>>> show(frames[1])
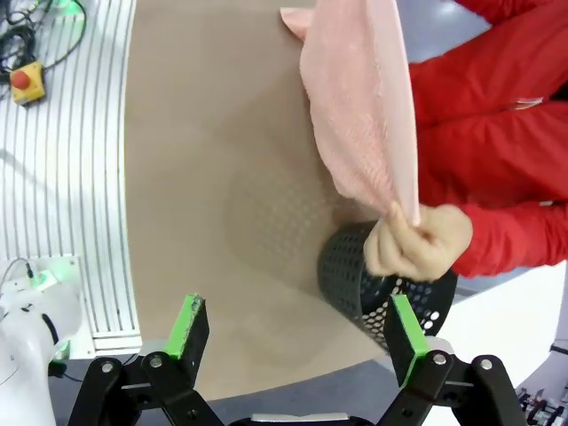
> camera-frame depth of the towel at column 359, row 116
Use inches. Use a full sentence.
The towel at column 359, row 116 appears at a camera distance of 13.3 inches.
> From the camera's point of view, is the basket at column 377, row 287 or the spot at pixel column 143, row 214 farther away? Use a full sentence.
Depth comparison of the spot at pixel column 143, row 214 and the basket at column 377, row 287: the farther is the basket at column 377, row 287.
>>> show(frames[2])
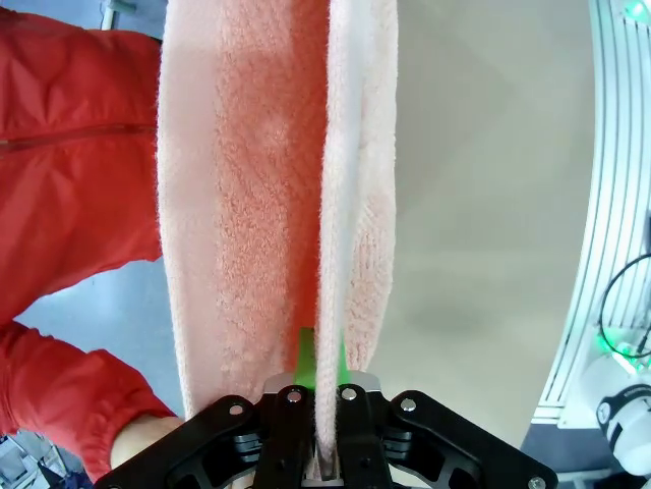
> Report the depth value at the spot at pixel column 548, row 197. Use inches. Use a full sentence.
From the lens, the spot at pixel column 548, row 197 is about 16.5 inches away.
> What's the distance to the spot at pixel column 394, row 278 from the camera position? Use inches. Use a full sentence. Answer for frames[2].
Along the camera's viewing axis, the spot at pixel column 394, row 278 is 19.6 inches out.
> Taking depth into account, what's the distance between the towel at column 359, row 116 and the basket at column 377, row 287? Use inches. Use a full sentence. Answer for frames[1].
The 3D distance between the towel at column 359, row 116 and the basket at column 377, row 287 comes to 19.0 inches.
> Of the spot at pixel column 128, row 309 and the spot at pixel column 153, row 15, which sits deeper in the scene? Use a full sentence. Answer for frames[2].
Of the spot at pixel column 128, row 309 and the spot at pixel column 153, row 15, the one farther from the camera is the spot at pixel column 128, row 309.
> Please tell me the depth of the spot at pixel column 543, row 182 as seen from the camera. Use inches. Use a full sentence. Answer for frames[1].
The distance between the lens and the spot at pixel column 543, row 182 is 16.7 inches.
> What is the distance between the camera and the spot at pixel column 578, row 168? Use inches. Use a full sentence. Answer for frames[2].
The range from the camera to the spot at pixel column 578, row 168 is 15.7 inches.
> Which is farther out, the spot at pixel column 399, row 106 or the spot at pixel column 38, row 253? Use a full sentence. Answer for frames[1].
When the spot at pixel column 399, row 106 and the spot at pixel column 38, row 253 are compared by camera distance, the farther is the spot at pixel column 38, row 253.
